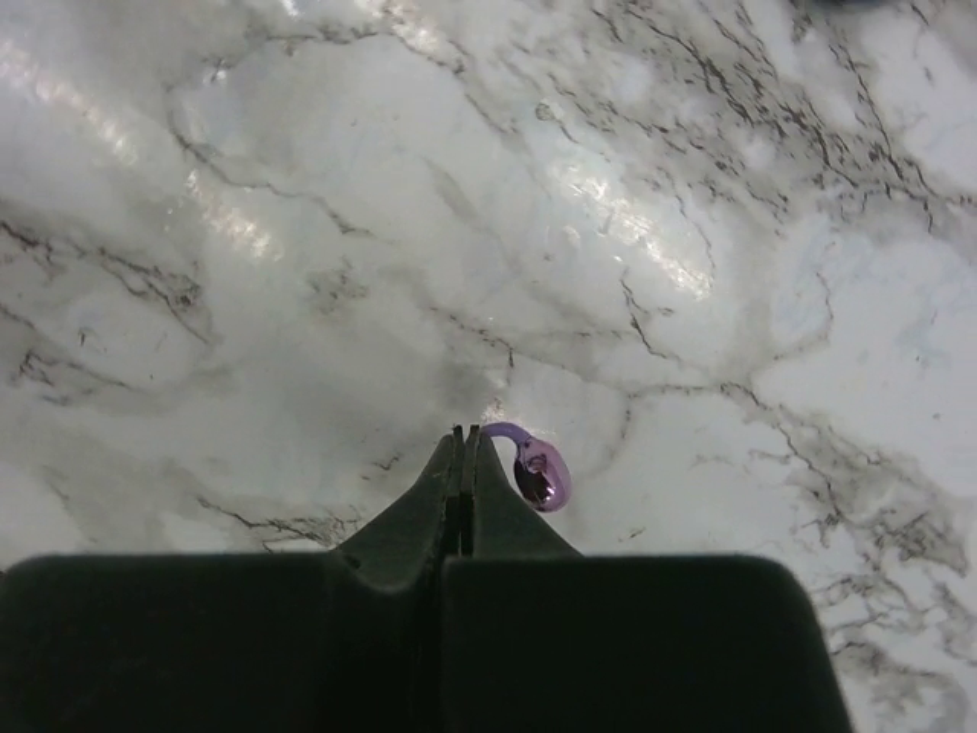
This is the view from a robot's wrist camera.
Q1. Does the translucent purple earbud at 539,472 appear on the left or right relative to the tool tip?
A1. right

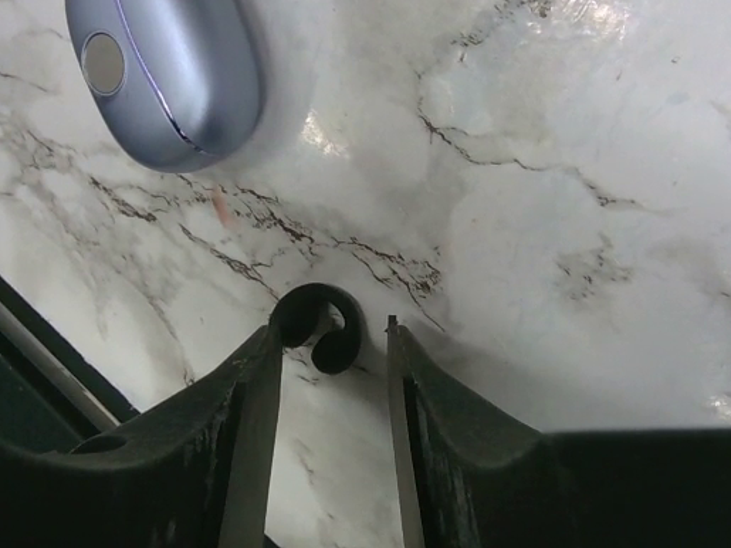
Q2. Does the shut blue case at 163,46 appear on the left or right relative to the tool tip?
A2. left

